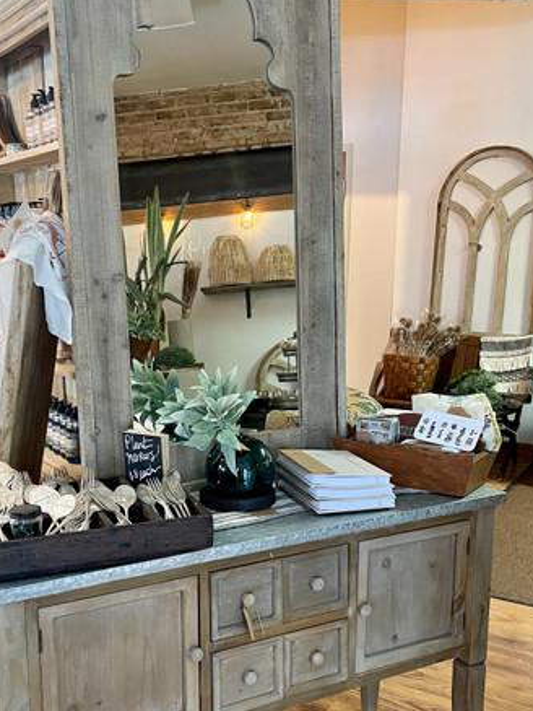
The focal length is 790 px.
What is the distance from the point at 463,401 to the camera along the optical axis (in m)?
2.02

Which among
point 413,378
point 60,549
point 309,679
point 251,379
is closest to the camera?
point 60,549

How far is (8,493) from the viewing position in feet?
5.05

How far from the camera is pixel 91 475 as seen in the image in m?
1.76

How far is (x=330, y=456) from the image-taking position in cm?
185

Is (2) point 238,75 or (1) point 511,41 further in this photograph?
(1) point 511,41

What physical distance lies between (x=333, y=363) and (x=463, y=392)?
3.12 m

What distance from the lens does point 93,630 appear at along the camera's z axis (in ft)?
4.59

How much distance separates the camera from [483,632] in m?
1.88

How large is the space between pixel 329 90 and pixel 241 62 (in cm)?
23

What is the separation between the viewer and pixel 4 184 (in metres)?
3.18

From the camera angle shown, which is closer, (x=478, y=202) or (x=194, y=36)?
(x=194, y=36)

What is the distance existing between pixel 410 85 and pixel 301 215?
479 cm

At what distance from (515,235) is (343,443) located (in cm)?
443

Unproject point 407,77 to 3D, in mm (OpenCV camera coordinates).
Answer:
(1070, -2121, 6349)

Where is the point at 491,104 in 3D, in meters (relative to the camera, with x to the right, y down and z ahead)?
(1.62, -1.80, 6.00)

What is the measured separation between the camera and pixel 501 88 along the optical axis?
5.95 m

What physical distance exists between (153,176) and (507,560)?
9.33 feet

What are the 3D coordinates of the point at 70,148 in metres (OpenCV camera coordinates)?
(-0.42, -0.44, 1.70)

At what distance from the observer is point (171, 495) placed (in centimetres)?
157

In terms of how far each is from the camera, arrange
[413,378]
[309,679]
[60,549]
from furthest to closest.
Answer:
[413,378] → [309,679] → [60,549]

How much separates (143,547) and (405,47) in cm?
578
